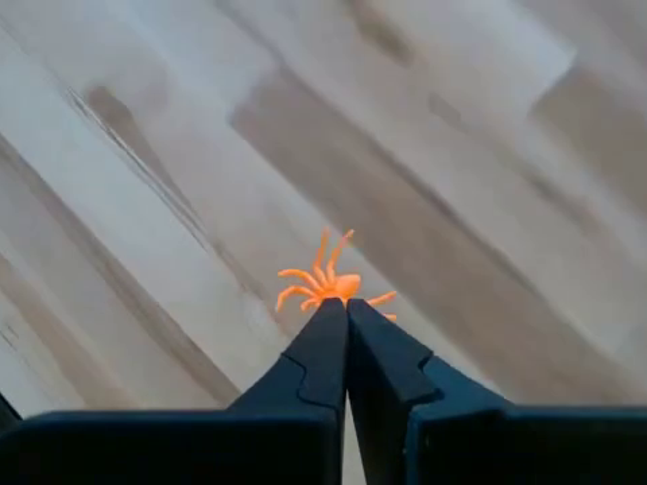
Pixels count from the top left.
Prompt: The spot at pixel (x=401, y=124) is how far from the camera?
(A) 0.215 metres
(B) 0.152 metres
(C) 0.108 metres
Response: A

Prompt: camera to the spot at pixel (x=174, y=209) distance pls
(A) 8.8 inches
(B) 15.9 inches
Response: A

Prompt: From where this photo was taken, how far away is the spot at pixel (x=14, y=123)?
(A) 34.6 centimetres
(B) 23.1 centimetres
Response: B

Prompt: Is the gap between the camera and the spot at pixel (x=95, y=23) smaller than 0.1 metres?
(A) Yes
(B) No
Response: B

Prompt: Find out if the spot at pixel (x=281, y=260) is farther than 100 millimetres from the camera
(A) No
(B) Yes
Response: B

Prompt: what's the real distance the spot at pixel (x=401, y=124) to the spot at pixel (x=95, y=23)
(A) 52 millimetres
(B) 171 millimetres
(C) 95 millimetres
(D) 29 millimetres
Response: B

